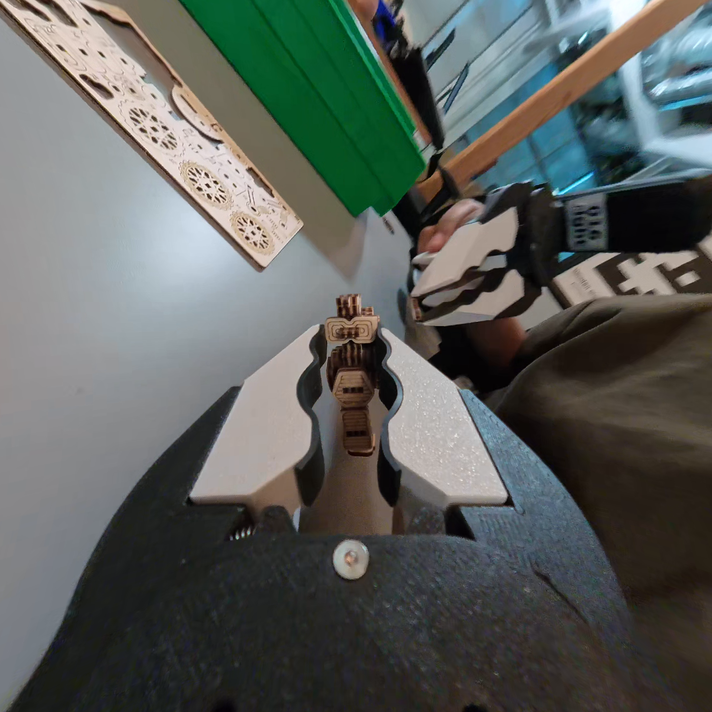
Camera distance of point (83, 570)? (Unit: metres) 0.085
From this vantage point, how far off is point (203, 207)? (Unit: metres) 0.177
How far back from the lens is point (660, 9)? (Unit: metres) 1.740
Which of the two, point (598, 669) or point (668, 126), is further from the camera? point (668, 126)
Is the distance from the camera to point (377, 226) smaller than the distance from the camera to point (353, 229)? no
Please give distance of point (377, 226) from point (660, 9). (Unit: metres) 2.832
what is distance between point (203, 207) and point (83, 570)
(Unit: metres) 0.176
